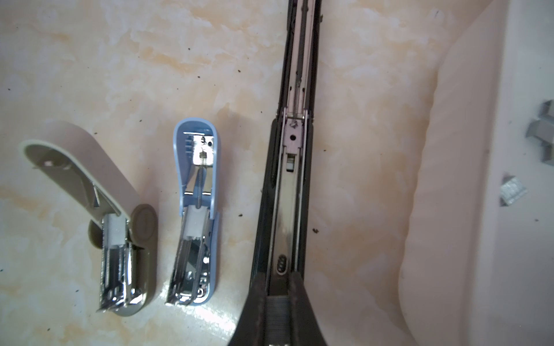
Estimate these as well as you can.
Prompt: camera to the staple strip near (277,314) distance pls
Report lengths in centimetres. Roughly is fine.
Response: 8 centimetres

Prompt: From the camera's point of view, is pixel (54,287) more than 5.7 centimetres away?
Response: yes

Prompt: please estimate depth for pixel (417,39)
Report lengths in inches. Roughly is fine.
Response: 6 inches

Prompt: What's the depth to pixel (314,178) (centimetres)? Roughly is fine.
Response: 15 centimetres

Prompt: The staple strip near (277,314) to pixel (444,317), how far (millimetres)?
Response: 71 millimetres

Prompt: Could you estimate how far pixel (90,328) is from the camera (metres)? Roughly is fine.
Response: 0.13 metres

